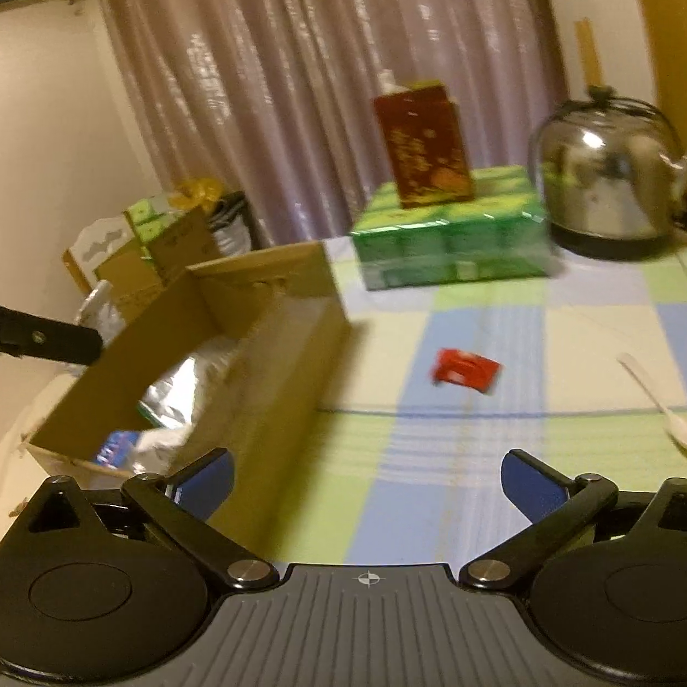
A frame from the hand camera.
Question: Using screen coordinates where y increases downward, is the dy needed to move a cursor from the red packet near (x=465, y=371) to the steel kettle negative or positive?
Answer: Negative

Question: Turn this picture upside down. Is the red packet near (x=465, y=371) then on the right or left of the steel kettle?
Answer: Right

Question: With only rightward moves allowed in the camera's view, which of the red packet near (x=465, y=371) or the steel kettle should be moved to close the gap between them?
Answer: The red packet

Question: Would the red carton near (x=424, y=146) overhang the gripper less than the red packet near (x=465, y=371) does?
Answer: No

